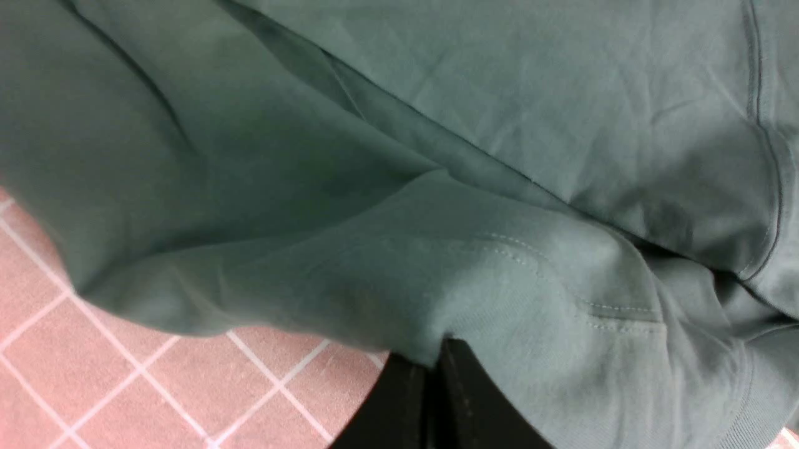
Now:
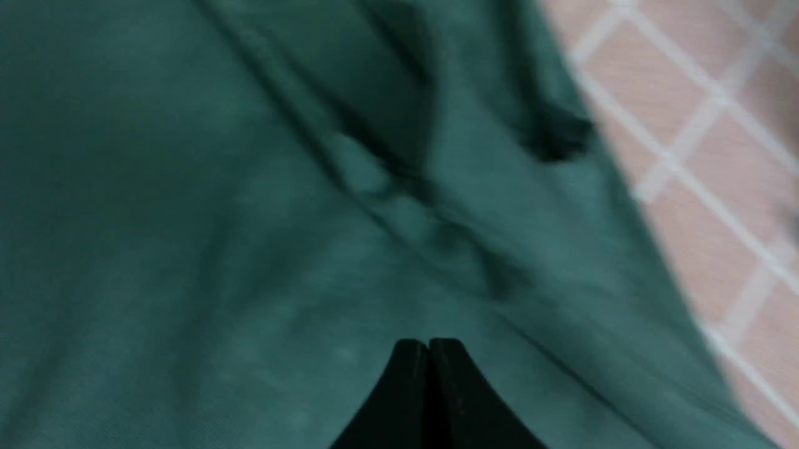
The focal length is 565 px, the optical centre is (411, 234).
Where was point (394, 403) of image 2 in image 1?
on the gripper
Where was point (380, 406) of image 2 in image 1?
on the gripper
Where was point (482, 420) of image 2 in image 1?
on the gripper
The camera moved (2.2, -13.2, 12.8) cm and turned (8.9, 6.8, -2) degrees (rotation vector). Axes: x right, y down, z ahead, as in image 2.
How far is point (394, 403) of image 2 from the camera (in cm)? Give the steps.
In image 1: it moves with the camera, so can't triangulate
Depth by eye ≈ 8.8 cm
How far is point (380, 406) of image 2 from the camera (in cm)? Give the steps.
In image 1: it moves with the camera, so can't triangulate
Depth by eye ≈ 8.7 cm
